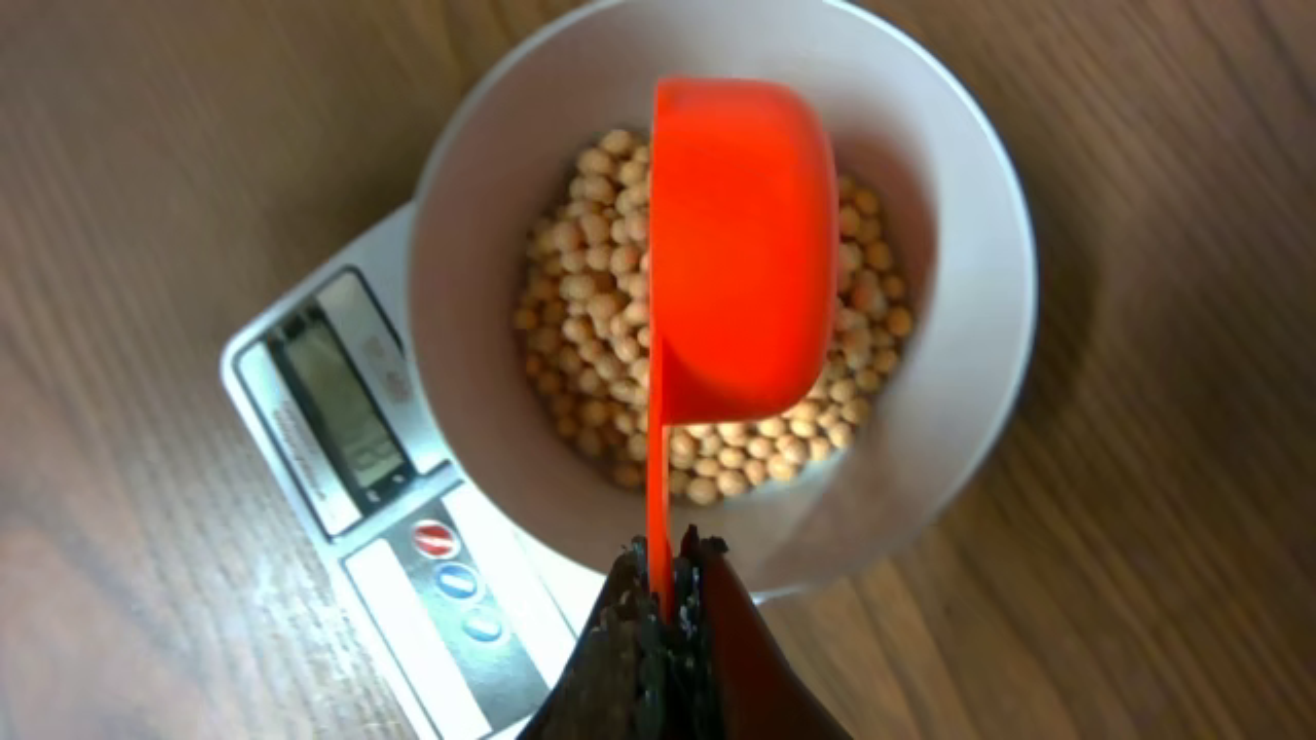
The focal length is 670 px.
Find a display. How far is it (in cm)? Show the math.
Position in the image: (354, 424)
Edges: (300, 335), (381, 476)
Apparent span = √((381 - 300)² + (476 - 335)²) = 163 px
Physical span ≈ 5.0 cm
Depth = focal length · physical span / apparent span = 670 · 5.0 / 163 = 20.6 cm
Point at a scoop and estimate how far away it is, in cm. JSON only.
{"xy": [743, 188], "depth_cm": 9.5}
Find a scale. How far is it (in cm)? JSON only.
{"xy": [467, 603], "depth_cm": 19.5}
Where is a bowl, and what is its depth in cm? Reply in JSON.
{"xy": [568, 89], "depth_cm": 14.2}
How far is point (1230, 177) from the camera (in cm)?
19.3
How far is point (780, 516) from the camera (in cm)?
14.9
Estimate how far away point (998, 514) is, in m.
0.196
